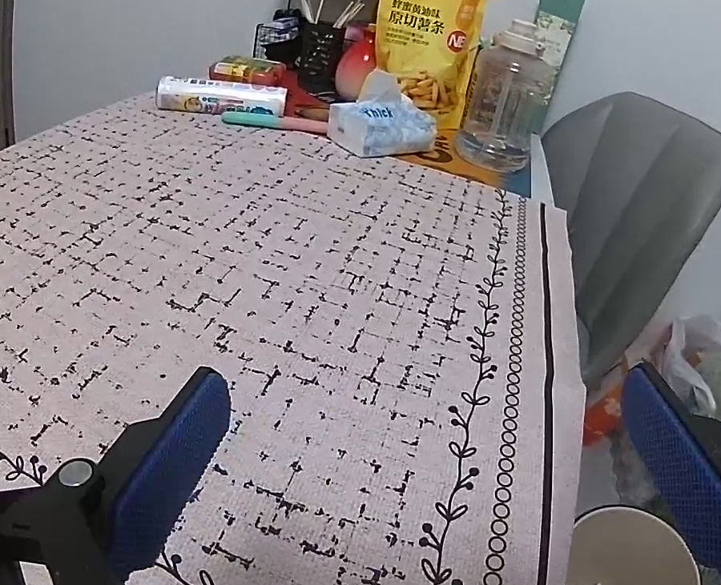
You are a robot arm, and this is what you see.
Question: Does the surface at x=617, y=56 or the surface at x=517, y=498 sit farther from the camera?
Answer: the surface at x=617, y=56

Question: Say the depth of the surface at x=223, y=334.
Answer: 339mm

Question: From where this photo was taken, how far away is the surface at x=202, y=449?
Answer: 104mm

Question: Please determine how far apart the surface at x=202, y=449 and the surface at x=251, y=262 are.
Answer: 322mm

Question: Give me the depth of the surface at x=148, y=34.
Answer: 1196mm

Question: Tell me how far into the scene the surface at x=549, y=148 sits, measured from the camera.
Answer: 988mm

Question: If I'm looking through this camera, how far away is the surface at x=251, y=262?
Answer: 414mm

